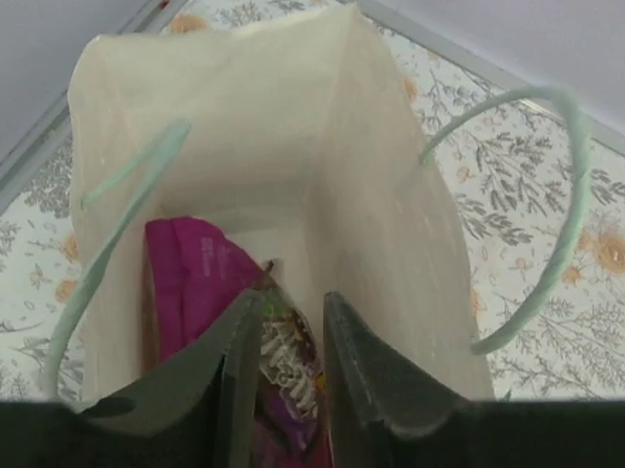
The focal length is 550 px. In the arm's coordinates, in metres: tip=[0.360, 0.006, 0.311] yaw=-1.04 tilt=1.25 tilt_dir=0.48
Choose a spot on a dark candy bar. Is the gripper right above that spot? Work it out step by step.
Dark candy bar: pixel (289, 366)
Where the gripper would land: (242, 396)
Offset right in the picture ≈ 0.024 m
Offset up in the picture ≈ 0.009 m
Picture right, in the arm's axes = (cos(yaw), sin(yaw)) = (cos(-1.04), sin(-1.04)) = (0.506, -0.862)
Picture up, in the arm's axes = (-sin(yaw), cos(yaw)) = (0.862, 0.506)
Move = offset right × picture right + offset up × picture up = 0.024 × (0.506, -0.862) + 0.009 × (0.862, 0.506) = (0.020, -0.016) m
Goal = tip + move = (0.360, 0.006) + (0.020, -0.016) = (0.380, -0.010) m
Distance to move = √(0.020² + (-0.016)²) = 0.026 m
Lined up (within 0.02 m)? 0.026 ≥ 0.02, so no
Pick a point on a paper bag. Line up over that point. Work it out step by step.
Paper bag: pixel (274, 114)
Where the gripper would land: (242, 396)
Offset right in the picture ≈ 0.003 m
Offset up in the picture ≈ 0.130 m
Picture right, in the arm's axes = (cos(yaw), sin(yaw)) = (cos(-1.04), sin(-1.04)) = (0.506, -0.862)
Picture up, in the arm's axes = (-sin(yaw), cos(yaw)) = (0.862, 0.506)
Move = offset right × picture right + offset up × picture up = 0.003 × (0.506, -0.862) + 0.130 × (0.862, 0.506) = (0.114, 0.063) m
Goal = tip + move = (0.360, 0.006) + (0.114, 0.063) = (0.474, 0.069) m
Distance to move = √(0.114² + 0.063²) = 0.130 m
Lined up to begin with (within 0.02 m)? 0.130 ≥ 0.02, so no
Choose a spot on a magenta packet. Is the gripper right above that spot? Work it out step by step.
Magenta packet: pixel (184, 284)
Where the gripper would land: (242, 396)
Offset right in the picture ≈ -0.041 m
Offset up in the picture ≈ 0.051 m
Picture right, in the arm's axes = (cos(yaw), sin(yaw)) = (cos(-1.04), sin(-1.04)) = (0.506, -0.862)
Picture up, in the arm's axes = (-sin(yaw), cos(yaw)) = (0.862, 0.506)
Move = offset right × picture right + offset up × picture up = -0.041 × (0.506, -0.862) + 0.051 × (0.862, 0.506) = (0.023, 0.061) m
Goal = tip + move = (0.360, 0.006) + (0.023, 0.061) = (0.383, 0.067) m
Distance to move = √(0.023² + 0.061²) = 0.065 m
Lined up (within 0.02 m)? 0.065 ≥ 0.02, so no
